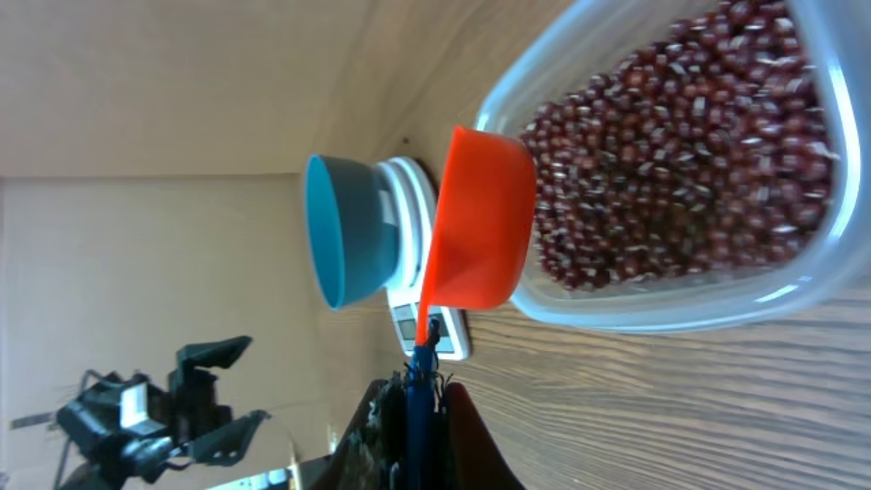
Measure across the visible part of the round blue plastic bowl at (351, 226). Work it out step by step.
True size ≈ 13.9 cm
Edges: (337, 158), (366, 296)
Size in pixels = √((366 − 337)² + (296 − 158)²) = 141 px
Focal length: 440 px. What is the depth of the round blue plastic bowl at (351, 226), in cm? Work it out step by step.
Distance = focal length × true size ÷ size in pixels = 440 × 13.9 ÷ 141 = 43.4 cm
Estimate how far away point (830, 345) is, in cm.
16.3
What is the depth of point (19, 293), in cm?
93.8
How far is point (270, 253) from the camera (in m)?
1.180
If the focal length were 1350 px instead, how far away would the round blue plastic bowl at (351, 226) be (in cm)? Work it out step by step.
Distance = focal length × true size ÷ size in pixels = 1350 × 13.9 ÷ 141 = 133.1 cm
